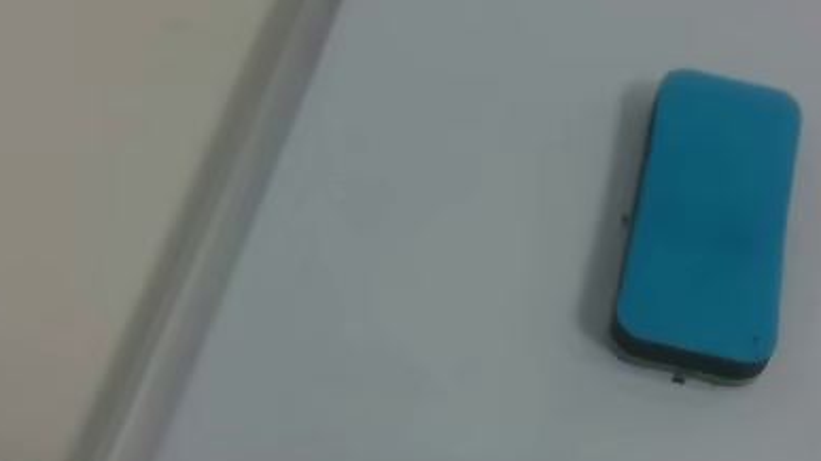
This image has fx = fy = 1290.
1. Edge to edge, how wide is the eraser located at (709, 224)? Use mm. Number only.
47
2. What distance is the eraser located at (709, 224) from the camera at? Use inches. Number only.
15.5
